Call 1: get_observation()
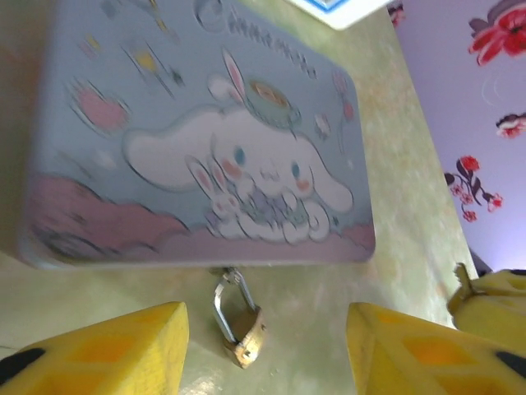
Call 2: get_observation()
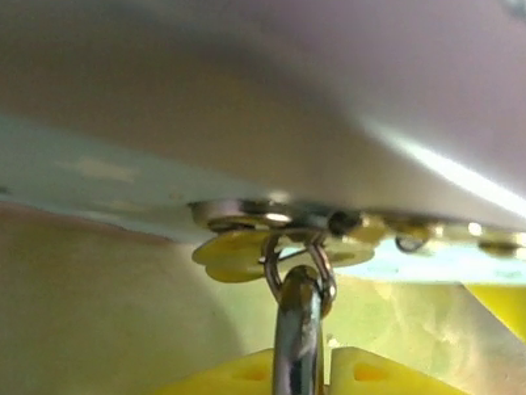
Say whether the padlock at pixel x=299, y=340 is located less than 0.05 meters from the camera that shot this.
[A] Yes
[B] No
B
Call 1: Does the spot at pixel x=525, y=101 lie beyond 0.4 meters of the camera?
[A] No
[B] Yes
B
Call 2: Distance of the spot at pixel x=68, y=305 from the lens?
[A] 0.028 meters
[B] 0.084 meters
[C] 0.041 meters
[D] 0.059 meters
B
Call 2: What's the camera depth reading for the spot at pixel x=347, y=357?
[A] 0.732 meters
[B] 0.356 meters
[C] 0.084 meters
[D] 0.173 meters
C
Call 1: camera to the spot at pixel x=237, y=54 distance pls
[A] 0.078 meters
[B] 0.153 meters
B
